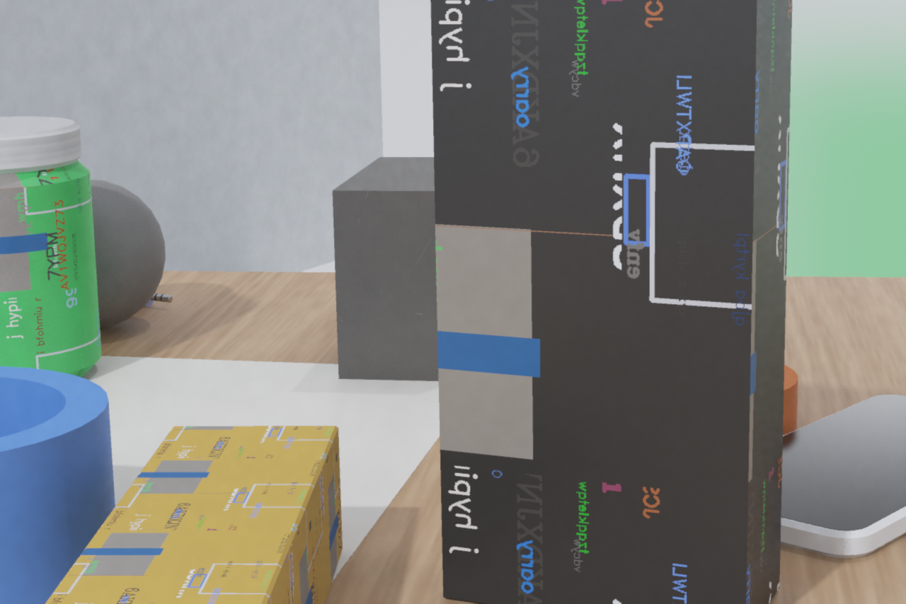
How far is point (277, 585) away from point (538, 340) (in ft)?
0.325

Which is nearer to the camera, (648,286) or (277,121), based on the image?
(648,286)

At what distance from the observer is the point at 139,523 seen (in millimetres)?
433

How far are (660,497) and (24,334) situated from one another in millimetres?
323

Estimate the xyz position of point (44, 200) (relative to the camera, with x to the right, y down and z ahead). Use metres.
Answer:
(-0.156, -0.039, 0.684)

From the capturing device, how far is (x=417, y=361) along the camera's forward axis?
2.306 ft

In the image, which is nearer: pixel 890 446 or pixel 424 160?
pixel 890 446

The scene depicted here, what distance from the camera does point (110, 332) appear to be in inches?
31.39

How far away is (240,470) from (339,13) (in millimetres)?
5300

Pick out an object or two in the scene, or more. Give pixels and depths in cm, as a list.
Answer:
- phone [846,480]: 54.9 cm

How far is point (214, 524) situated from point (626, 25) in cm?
15.5

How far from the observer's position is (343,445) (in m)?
0.622

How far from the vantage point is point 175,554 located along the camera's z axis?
1.350ft

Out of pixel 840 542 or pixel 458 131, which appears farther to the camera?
pixel 840 542

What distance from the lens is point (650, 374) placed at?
1.463 ft

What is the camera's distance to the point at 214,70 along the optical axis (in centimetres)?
515.3

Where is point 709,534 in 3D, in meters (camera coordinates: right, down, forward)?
(0.064, 0.058, 0.449)

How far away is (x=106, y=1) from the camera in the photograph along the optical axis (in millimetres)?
4727
